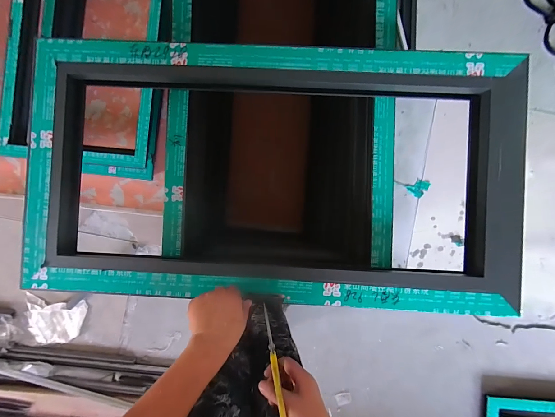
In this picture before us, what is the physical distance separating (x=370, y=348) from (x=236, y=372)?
84.3 cm

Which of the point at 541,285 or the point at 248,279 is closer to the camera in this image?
the point at 248,279

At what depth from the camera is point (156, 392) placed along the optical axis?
31.3cm

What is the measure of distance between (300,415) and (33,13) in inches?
62.85

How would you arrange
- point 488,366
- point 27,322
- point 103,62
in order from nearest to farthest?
point 103,62, point 27,322, point 488,366

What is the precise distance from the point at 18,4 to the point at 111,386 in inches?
63.45

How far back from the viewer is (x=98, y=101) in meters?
1.20

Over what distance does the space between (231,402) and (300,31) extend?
131.4 centimetres

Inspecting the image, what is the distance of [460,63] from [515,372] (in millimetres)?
1465

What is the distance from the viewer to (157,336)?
1.20m

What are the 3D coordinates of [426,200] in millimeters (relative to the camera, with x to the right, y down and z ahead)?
(681, -37, 1286)

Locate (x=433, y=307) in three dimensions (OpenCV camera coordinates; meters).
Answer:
(0.286, 0.183, 0.518)

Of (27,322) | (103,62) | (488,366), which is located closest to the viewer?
(103,62)

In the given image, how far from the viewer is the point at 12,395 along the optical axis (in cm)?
115.8

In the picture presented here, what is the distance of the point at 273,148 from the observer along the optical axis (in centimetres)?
120.6

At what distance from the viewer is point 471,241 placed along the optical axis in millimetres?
550

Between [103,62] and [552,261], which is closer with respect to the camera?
[103,62]

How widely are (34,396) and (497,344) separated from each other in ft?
6.87

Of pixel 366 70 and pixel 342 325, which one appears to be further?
pixel 342 325

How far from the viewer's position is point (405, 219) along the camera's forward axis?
129.9 centimetres

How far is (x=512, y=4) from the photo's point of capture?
1.30 m

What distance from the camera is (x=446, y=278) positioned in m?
0.58

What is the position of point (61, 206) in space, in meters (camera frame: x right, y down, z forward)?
(-0.417, -0.003, 0.507)
